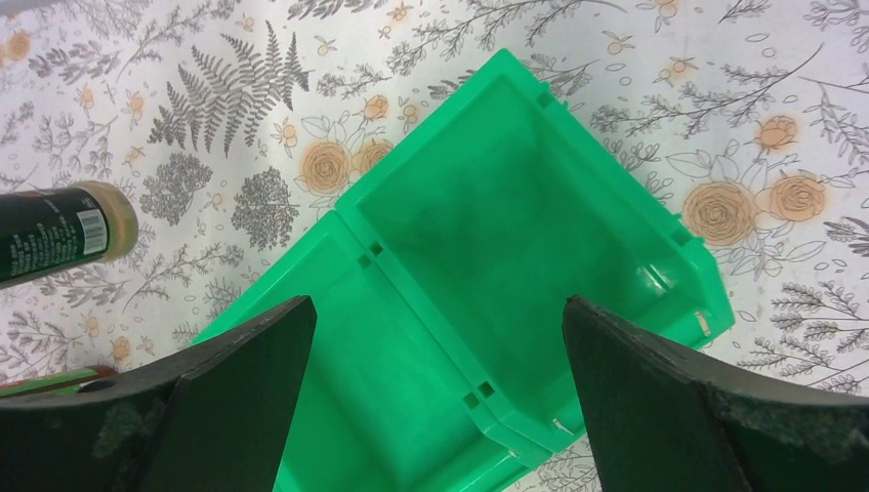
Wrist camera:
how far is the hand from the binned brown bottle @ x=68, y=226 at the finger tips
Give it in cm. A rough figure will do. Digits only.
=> 16
